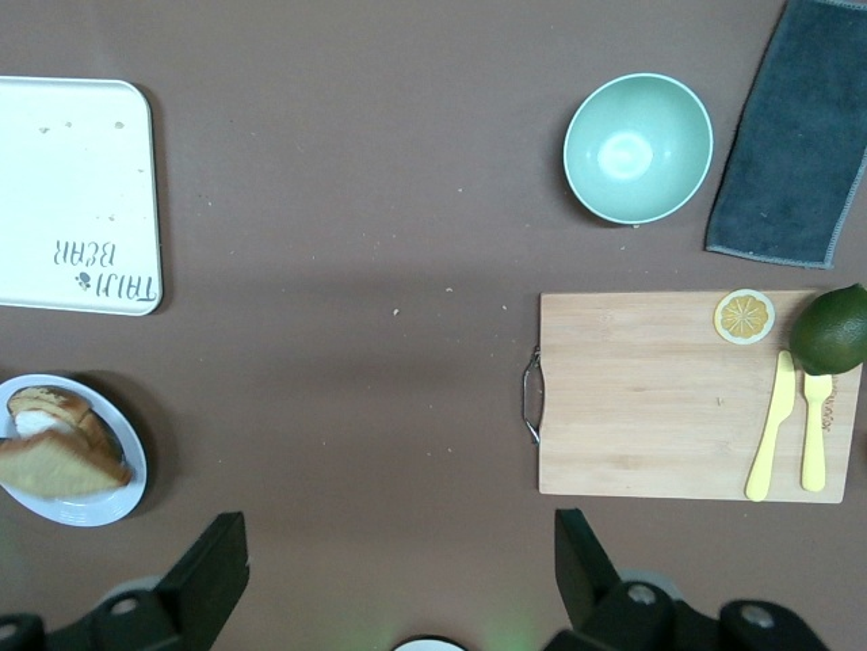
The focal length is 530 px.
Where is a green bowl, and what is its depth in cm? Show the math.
Position in the image: (640, 136)
Edge pixels: (588, 98), (689, 199)
Apparent size = √((689 - 588)² + (199 - 98)²) = 143 px
Physical size ≈ 13.2 cm
Distance from the camera = focal length × physical size / apparent size = 530 × 13.2 / 143 = 48.9 cm
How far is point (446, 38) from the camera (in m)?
0.528
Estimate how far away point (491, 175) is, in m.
0.552
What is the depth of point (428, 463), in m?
0.635
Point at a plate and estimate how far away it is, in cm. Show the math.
Position in the image: (79, 247)
Edge pixels: (81, 79), (81, 309)
Apparent size = 309 - 79 = 230 px
Physical size ≈ 26.8 cm
Distance from the camera = focal length × physical size / apparent size = 530 × 26.8 / 230 = 61.8 cm
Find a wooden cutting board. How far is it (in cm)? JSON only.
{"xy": [654, 412], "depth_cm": 57.3}
